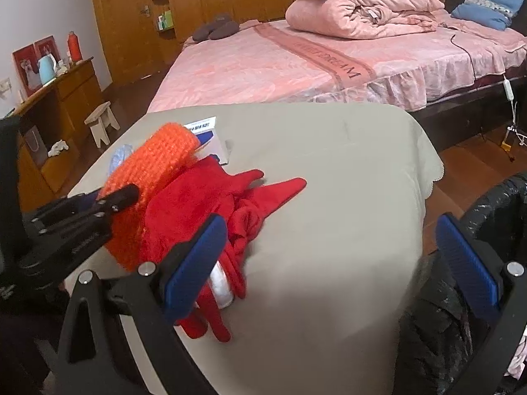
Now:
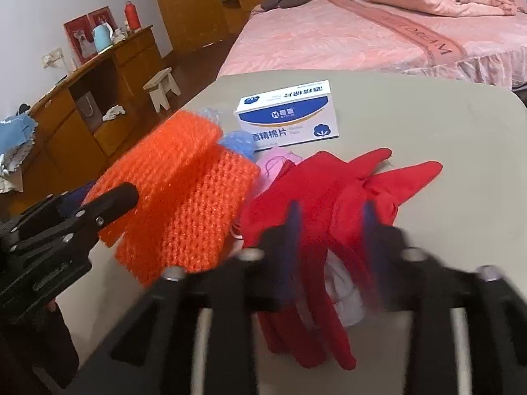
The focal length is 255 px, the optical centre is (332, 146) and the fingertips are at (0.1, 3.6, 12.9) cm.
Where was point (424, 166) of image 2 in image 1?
[290, 182]
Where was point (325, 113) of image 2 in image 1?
[213, 145]
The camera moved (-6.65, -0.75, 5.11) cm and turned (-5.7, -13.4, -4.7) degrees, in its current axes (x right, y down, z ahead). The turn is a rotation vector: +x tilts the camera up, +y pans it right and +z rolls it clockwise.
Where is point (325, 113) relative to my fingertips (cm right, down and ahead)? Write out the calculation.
In image 1: (213, 145)
Lens distortion: too large to triangulate
Depth by eye ≈ 26.0 cm
Right of the camera = (x − centre x) × depth / focal length = (325 − 332) × 26.0 / 255 = -0.7 cm
Down from the camera = (y − centre y) × depth / focal length = (113 − 146) × 26.0 / 255 = -3.4 cm
From the fingertips = (right, down, depth) − fingertips = (-0.7, -3.4, 26.0) − (0.1, 3.6, 12.9) = (-0.8, -7.0, 13.1) cm
Between the fingers? no
